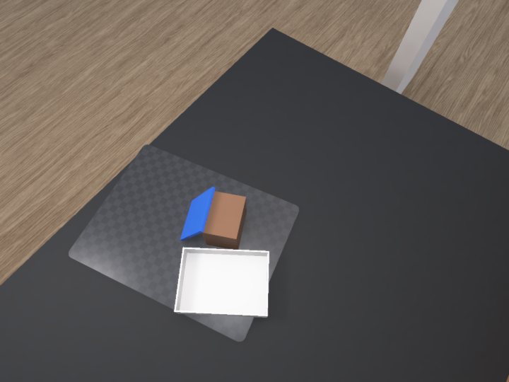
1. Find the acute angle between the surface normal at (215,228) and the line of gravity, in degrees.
0 deg.
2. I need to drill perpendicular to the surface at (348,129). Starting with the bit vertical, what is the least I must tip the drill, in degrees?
0 deg.
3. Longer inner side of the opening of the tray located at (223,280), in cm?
18cm.
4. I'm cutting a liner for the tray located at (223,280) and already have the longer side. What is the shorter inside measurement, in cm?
13cm.
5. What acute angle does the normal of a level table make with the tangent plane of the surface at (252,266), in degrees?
90 deg.
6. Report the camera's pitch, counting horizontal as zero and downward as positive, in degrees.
65 deg.
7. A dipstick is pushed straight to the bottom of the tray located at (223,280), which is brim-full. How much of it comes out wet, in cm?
4cm.
